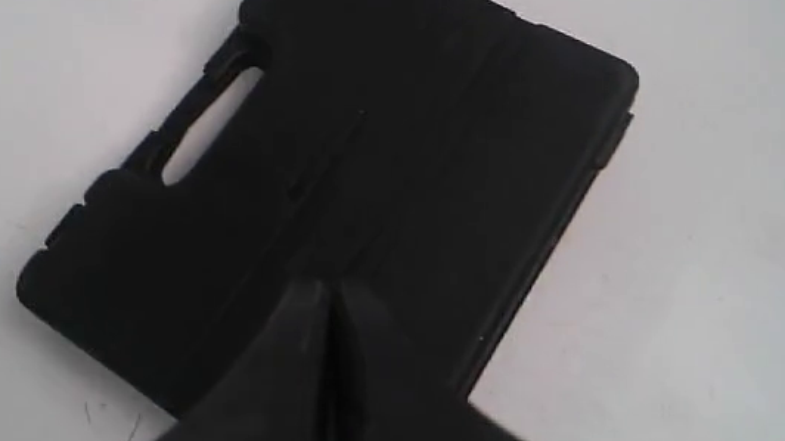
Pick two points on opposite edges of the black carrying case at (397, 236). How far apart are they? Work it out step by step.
Physical size ≈ 22.0 cm
Edge pixels: (178, 105), (516, 308)
Size in the image = √((516 - 178)² + (308 - 105)²) = 394 px
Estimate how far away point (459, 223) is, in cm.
35.1
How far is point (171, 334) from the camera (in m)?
0.34
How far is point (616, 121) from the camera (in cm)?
36.7
